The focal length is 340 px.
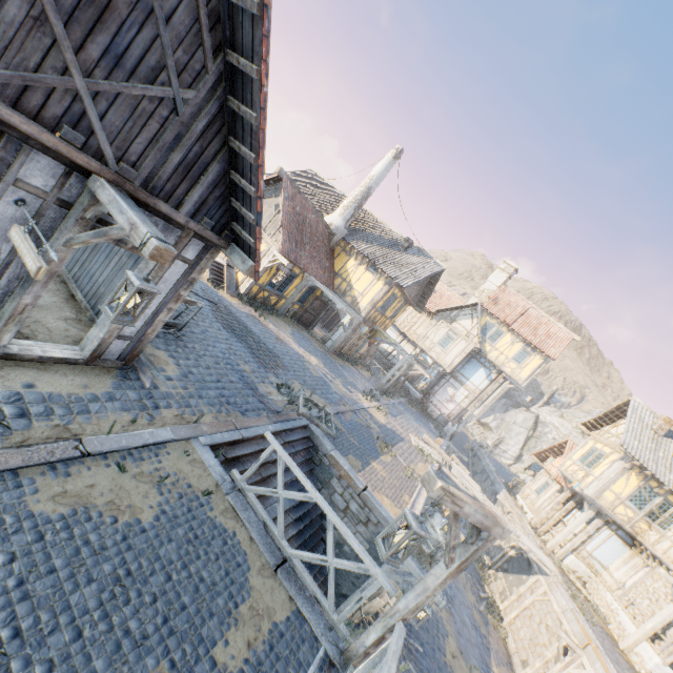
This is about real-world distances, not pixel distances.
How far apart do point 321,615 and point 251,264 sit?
5.48 metres

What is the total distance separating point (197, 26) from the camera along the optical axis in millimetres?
3502

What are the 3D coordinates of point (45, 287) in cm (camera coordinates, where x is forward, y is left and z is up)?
(417, 360, 61)

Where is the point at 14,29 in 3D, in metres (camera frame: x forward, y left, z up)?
(2.72, 2.61, 2.48)

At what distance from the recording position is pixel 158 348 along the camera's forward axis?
302 inches

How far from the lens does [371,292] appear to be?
20.5m

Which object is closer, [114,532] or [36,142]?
[36,142]

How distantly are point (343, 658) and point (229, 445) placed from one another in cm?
395

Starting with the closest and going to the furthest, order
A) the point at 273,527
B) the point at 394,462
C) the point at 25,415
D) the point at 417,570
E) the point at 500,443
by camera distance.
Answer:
the point at 25,415
the point at 273,527
the point at 417,570
the point at 394,462
the point at 500,443

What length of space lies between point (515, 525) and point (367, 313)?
14291mm

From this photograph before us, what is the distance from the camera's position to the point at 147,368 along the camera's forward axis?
6.64 meters

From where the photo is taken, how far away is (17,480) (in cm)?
365

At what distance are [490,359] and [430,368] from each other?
15.8 ft

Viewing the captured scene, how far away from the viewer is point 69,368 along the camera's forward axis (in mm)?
5395

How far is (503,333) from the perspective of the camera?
27.5 meters

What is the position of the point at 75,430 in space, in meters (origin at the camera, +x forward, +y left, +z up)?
(4.60, 3.57, -1.29)

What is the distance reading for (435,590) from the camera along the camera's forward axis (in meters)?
4.39

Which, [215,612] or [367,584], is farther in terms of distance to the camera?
[367,584]

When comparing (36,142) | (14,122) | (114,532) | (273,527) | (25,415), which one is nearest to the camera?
(14,122)

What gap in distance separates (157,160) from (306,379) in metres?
10.3

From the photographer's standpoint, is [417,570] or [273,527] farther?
[417,570]

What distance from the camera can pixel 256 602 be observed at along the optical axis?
447 centimetres

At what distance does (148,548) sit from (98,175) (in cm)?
438
